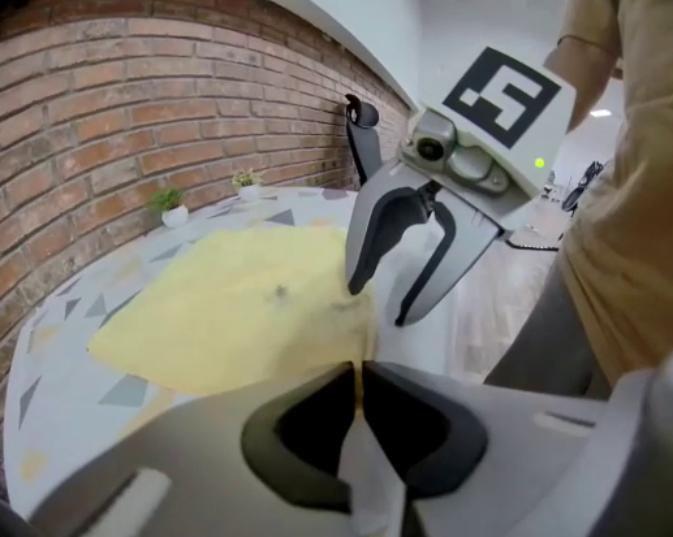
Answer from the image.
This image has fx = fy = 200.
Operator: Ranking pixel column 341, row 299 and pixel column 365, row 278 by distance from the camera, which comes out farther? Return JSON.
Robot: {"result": "pixel column 341, row 299"}
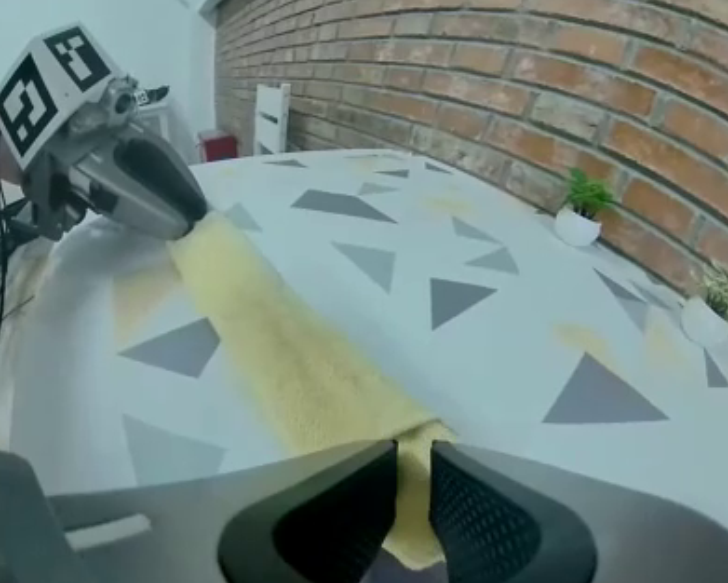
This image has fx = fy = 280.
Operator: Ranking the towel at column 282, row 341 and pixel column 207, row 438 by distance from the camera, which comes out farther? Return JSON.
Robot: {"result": "towel at column 282, row 341"}
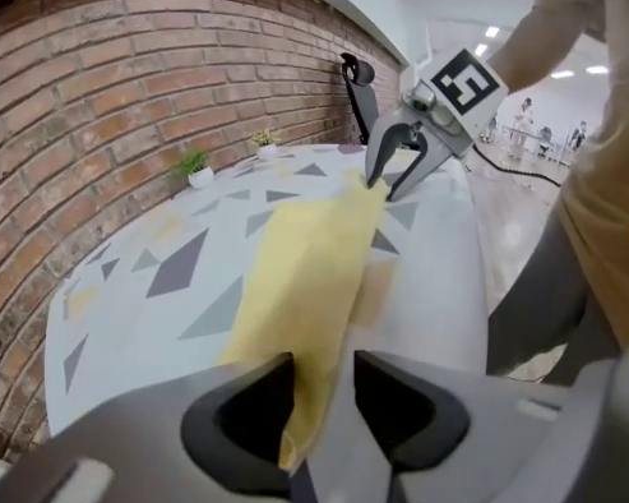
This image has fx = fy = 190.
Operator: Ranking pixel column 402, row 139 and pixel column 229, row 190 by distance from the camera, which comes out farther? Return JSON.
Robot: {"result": "pixel column 229, row 190"}
